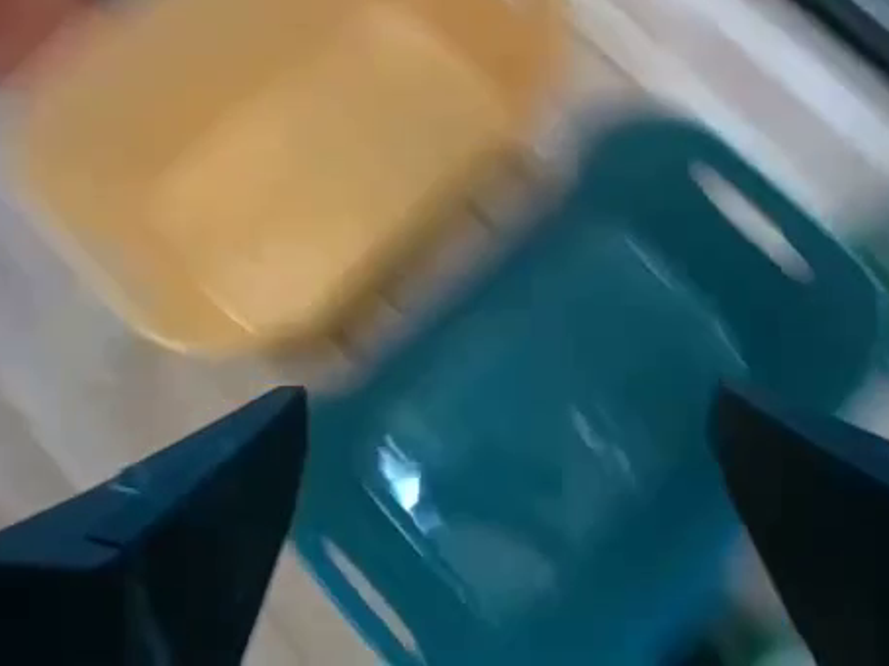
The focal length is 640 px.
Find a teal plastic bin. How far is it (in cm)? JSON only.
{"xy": [514, 492], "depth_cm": 38.1}
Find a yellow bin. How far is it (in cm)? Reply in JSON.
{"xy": [247, 138], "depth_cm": 43.6}
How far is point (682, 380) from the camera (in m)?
0.393
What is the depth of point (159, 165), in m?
0.410
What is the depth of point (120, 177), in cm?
38.4
